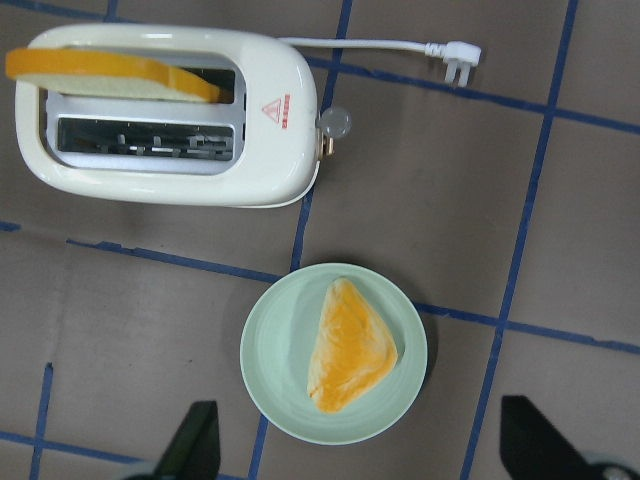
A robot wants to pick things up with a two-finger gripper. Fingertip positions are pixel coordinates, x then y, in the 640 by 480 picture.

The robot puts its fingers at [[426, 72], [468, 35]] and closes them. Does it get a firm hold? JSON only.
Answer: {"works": true}

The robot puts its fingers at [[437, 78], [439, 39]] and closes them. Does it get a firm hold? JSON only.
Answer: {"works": true}

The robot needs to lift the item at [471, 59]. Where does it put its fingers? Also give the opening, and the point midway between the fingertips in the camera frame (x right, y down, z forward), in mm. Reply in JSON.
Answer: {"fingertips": [[435, 82], [440, 36]], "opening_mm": 48, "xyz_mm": [118, -187, 487]}

